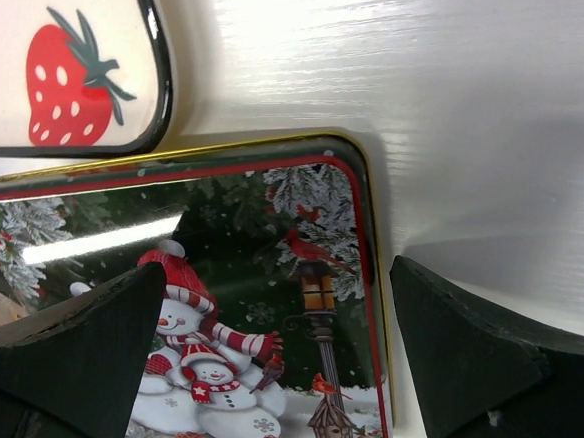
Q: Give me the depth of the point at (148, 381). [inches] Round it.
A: 7 inches.
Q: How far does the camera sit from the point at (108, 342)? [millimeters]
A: 104 millimeters.
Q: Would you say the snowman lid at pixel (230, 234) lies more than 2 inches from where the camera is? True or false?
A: True.
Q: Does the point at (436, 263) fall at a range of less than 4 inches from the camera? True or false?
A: False.
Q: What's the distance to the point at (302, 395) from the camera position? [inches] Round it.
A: 7 inches.
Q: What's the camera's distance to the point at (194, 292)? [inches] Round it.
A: 6 inches.
